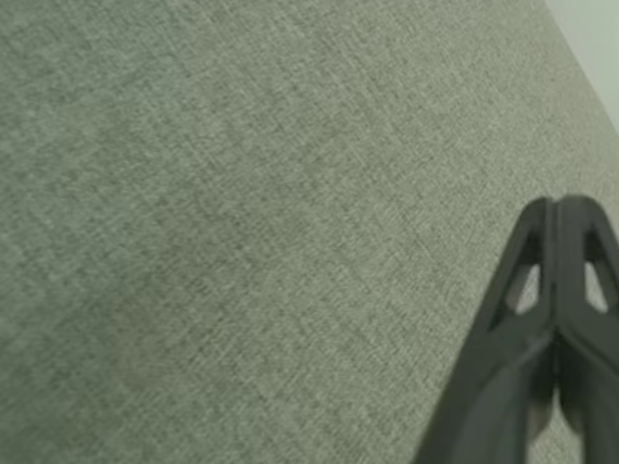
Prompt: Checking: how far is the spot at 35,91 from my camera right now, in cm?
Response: about 15.2 cm

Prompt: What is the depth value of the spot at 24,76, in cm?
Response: about 15.1 cm

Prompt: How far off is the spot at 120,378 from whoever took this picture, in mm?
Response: about 148 mm

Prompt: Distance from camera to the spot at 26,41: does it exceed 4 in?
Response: yes

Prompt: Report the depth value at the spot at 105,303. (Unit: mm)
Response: about 150 mm

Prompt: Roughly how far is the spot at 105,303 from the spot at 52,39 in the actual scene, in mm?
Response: about 52 mm

